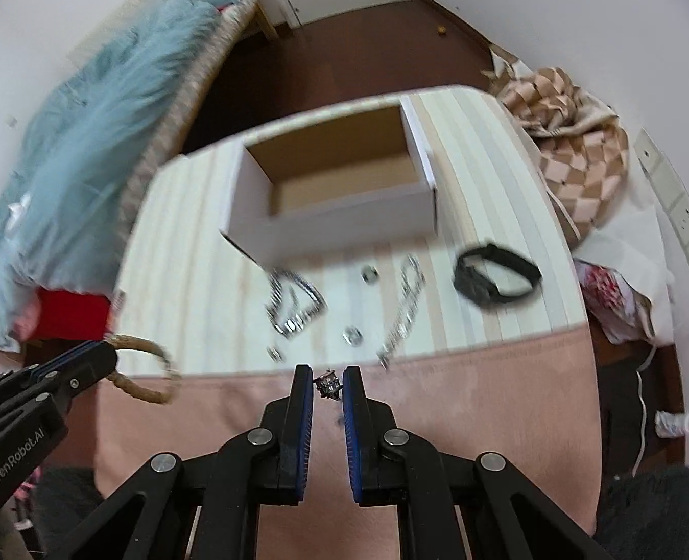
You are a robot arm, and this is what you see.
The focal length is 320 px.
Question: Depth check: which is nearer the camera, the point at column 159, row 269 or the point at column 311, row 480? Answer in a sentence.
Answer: Comparing the point at column 159, row 269 with the point at column 311, row 480, the nearer to the camera is the point at column 311, row 480.

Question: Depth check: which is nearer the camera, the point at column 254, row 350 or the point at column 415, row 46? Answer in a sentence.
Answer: Comparing the point at column 254, row 350 with the point at column 415, row 46, the nearer to the camera is the point at column 254, row 350.

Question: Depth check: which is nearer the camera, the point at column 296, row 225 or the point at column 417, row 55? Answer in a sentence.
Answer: Comparing the point at column 296, row 225 with the point at column 417, row 55, the nearer to the camera is the point at column 296, row 225.

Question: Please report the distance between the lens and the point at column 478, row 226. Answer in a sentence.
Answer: From the lens, the point at column 478, row 226 is about 275 millimetres away.

